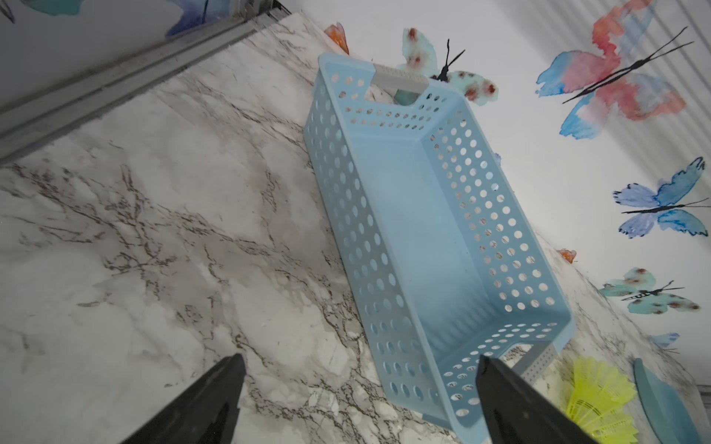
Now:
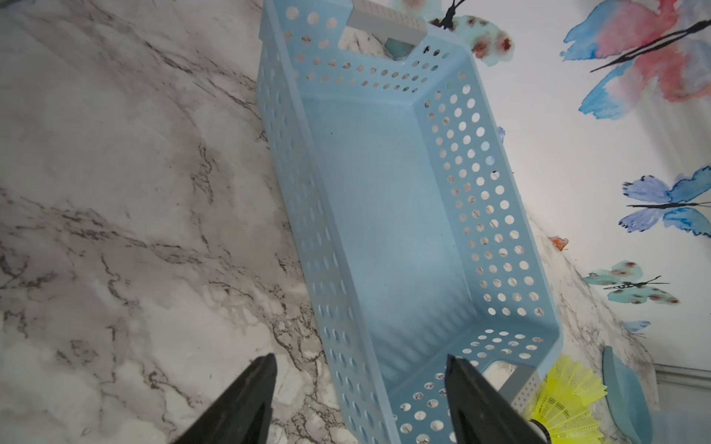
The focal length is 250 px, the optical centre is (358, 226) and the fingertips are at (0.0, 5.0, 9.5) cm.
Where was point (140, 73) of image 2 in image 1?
[228, 124]
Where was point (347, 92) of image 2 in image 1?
[369, 131]
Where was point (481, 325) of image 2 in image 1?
[501, 322]
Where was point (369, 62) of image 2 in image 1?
[386, 108]
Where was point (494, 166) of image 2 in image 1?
[493, 179]
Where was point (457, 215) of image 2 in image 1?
[466, 224]
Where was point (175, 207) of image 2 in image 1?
[251, 213]
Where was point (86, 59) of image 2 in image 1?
[196, 116]
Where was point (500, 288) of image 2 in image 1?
[512, 285]
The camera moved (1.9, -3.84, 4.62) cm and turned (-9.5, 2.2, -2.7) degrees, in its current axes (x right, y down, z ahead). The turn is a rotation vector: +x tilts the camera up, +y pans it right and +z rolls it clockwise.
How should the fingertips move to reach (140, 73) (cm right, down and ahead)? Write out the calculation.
Same point in image 1: (228, 124)
Lens distortion: small
Corrected for the turn = (228, 124) rotated by (9.5, -2.2, 2.7) degrees = (209, 61)
Disparity in x = 209 − 140 = 69 px
Pixels from centre = 209 − 358 = -149 px
Depth = (focal length × move right − pixels from centre × move ahead) ÷ disparity = (250 × 1.9 − (-149) × 4.62) ÷ 69 = (475 − (-688.38)) ÷ 69 = 1163.38 ÷ 69 = 16.9 cm
Right of the camera ≈ -14.8 cm
Down from the camera ≈ -9.8 cm
Offset = (right, down, depth) − fingertips = (-14.8, -9.8, 16.9) − (0.0, 5.0, 9.5) = (-14.8, -14.8, 7.4) cm
Between the fingers? no
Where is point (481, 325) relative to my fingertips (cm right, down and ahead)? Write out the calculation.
Same point in image 1: (501, 322)
Lens distortion: small
Corrected for the turn = (501, 322) rotated by (9.5, -2.2, 2.7) degrees = (479, 281)
Disparity in y = 281 − 325 = -44 px
Pixels from centre = 281 − 226 = 55 px
Depth = (focal length × move down − pixels from centre × move ahead) ÷ disparity = (250 × (-3.84) − 55 × 4.62) ÷ (-44) = (-960 − 254.1) ÷ (-44) = -1214.1 ÷ (-44) = 27.6 cm
Right of the camera ≈ 13.6 cm
Down from the camera ≈ 10.2 cm
Offset = (right, down, depth) − fingertips = (13.6, 10.2, 27.6) − (0.0, 5.0, 9.5) = (13.6, 5.2, 18.1) cm
Between the fingers? no
